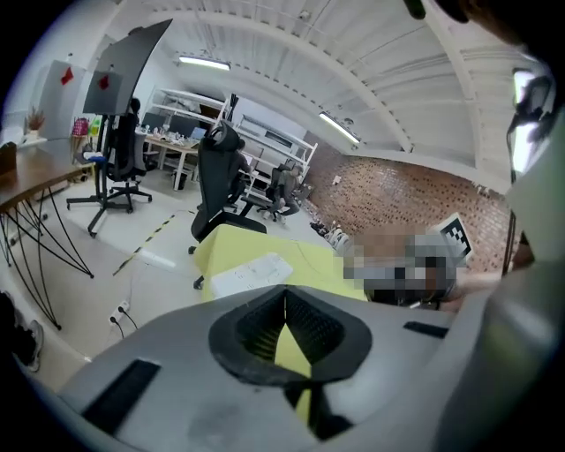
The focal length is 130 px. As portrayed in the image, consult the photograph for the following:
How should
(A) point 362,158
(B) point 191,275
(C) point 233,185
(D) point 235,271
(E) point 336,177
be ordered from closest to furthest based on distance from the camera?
1. (D) point 235,271
2. (B) point 191,275
3. (C) point 233,185
4. (A) point 362,158
5. (E) point 336,177

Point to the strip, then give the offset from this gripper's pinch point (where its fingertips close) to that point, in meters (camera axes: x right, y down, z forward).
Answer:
(249, 272), offset (-0.087, 0.064, 0.190)

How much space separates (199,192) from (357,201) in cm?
359.1

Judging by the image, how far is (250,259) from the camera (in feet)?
1.25

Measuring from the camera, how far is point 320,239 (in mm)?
3074

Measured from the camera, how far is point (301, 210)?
4.72 metres

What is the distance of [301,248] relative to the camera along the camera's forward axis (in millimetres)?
598

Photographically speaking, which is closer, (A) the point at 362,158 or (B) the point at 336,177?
(A) the point at 362,158

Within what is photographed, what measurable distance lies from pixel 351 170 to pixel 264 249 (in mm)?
4036

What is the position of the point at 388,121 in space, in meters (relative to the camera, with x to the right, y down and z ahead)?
(1.902, -1.827, 1.673)

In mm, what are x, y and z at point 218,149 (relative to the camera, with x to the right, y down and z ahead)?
(-385, -438, 696)

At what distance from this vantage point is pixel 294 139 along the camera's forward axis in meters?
2.94

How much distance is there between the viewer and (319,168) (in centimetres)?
518.3

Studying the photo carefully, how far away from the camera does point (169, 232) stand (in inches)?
45.87

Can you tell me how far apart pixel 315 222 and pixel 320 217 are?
225 millimetres

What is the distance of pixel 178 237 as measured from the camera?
3.872 ft

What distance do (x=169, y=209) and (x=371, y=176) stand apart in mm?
4078

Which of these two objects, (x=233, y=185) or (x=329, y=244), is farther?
(x=329, y=244)
